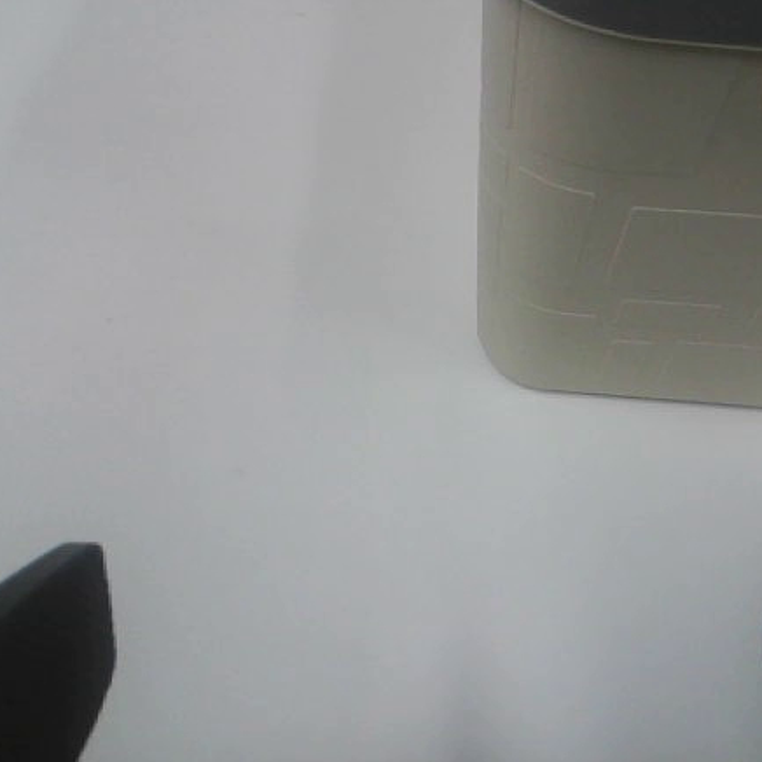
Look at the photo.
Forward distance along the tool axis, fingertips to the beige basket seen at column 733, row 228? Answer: Something like 0.167 meters.
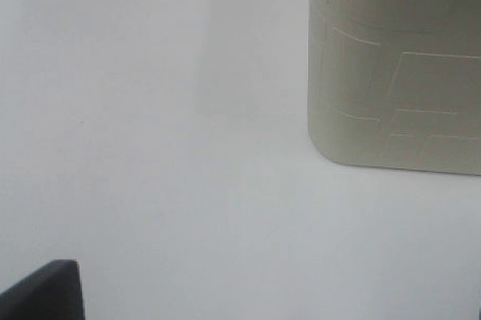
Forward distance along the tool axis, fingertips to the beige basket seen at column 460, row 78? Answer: Something like 0.173 meters.
